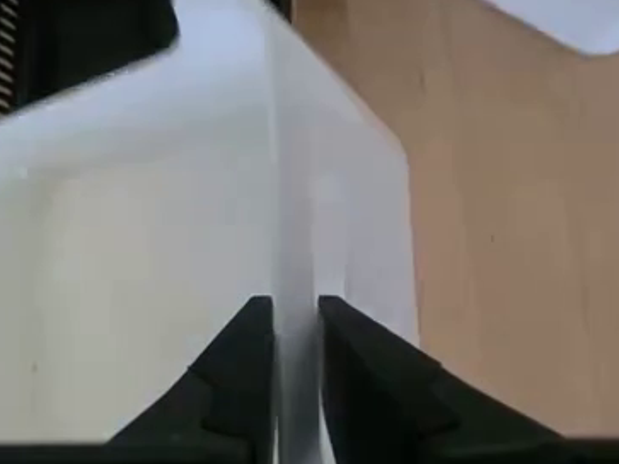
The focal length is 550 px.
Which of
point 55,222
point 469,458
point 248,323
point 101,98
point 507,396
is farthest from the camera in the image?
point 507,396

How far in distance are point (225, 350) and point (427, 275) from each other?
0.731 feet

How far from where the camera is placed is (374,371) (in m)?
0.07

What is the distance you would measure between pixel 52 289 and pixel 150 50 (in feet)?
0.49

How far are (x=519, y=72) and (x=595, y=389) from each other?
160 millimetres

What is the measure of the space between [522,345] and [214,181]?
18.2 cm

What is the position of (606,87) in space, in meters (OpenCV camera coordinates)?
(0.147, -0.072, 0.297)

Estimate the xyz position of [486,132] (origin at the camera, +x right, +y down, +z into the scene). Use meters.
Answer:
(0.089, -0.051, 0.298)

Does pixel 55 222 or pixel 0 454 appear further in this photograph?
pixel 55 222

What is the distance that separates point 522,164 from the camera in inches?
11.59

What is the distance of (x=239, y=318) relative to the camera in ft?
0.30

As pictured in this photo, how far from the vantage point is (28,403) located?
8.29 inches

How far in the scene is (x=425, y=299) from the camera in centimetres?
28.9

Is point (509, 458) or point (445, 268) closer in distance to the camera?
point (509, 458)

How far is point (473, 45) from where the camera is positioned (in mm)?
303

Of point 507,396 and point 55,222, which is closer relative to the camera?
point 55,222

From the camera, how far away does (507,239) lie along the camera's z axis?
0.952ft

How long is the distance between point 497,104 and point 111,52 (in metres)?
0.21

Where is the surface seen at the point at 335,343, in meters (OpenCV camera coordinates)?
(0.004, 0.018, 0.089)

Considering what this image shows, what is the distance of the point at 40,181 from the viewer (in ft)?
0.69

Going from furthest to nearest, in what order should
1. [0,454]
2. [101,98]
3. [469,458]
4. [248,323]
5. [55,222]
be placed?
[55,222] > [101,98] > [248,323] > [469,458] > [0,454]

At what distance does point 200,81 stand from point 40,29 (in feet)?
0.60

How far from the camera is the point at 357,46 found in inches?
12.10
